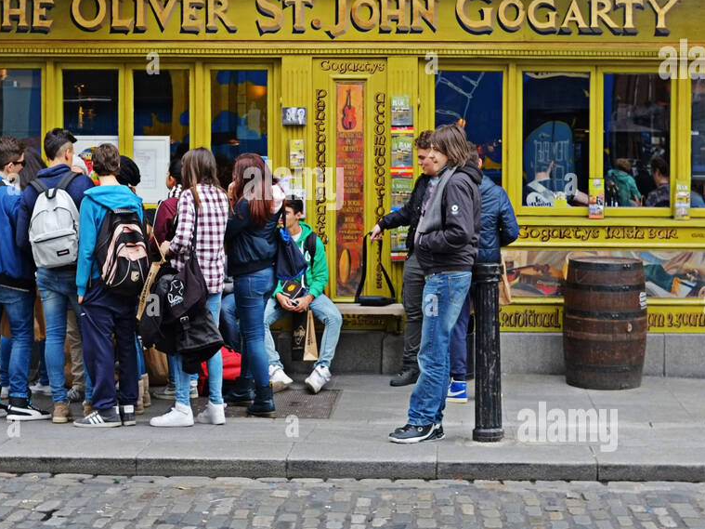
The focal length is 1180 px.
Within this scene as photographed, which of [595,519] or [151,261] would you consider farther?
[151,261]

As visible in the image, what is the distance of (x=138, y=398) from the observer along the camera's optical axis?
28.4 ft

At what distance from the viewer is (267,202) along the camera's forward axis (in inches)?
321

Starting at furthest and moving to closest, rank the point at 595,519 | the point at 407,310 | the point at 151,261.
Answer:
the point at 407,310 > the point at 151,261 > the point at 595,519

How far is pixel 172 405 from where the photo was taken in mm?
9236

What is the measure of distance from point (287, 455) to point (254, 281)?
4.41 feet

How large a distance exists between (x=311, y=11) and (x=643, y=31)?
2.98 m

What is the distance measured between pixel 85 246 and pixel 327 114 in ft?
10.9

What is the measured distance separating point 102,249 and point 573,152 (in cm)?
480

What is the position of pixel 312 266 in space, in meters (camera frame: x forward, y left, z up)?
(9.95, 0.34, -0.02)

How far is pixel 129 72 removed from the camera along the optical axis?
10.8 m

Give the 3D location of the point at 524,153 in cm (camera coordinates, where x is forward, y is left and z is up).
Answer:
(1090, -158, 102)

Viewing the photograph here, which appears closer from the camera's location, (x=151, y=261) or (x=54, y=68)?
(x=151, y=261)

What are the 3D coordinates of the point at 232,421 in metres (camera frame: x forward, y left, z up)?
(8.62, 0.88, -1.15)

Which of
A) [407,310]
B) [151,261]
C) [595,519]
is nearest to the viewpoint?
[595,519]

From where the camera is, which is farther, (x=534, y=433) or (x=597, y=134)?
(x=597, y=134)

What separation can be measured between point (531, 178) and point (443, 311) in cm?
354

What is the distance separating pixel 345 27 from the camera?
10.6 m

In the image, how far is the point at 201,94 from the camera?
426 inches

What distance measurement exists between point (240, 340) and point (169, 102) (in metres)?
2.75

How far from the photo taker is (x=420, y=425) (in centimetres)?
802

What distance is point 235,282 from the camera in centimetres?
834

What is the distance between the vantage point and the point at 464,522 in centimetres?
651
